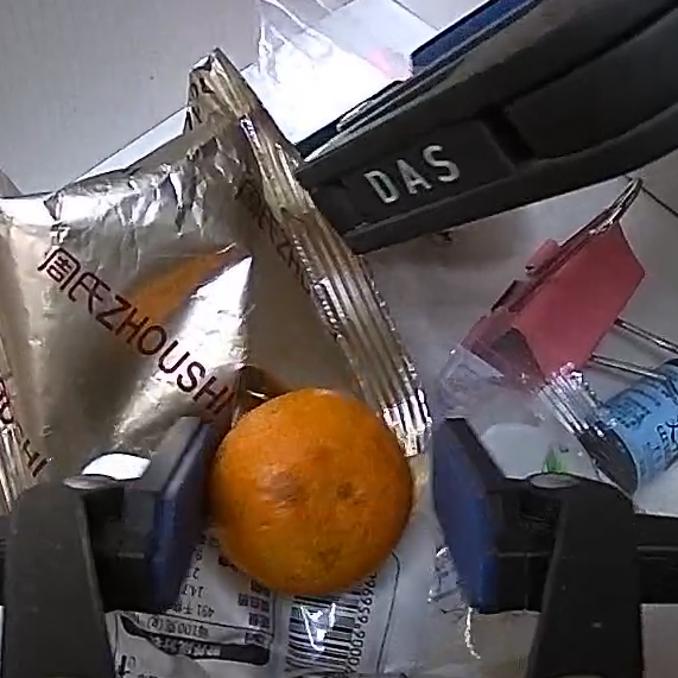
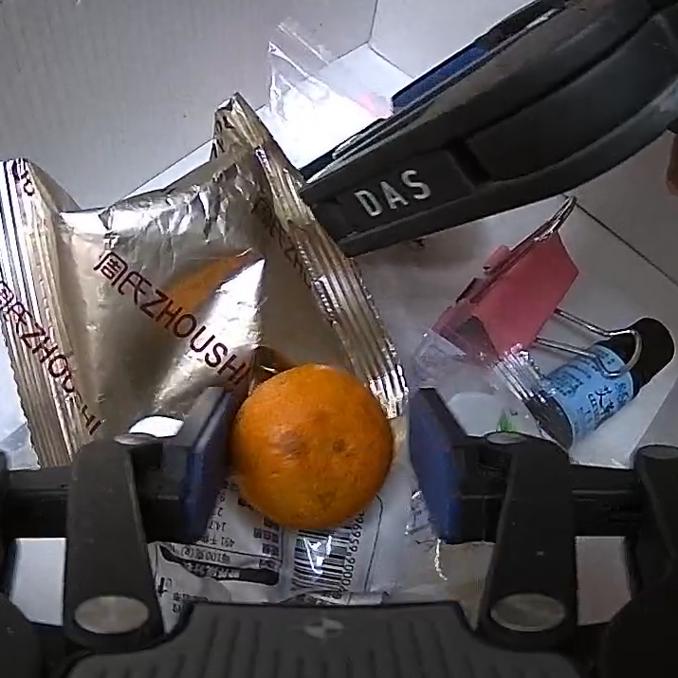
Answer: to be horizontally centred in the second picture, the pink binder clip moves left.
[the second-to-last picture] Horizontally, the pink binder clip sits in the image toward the right.
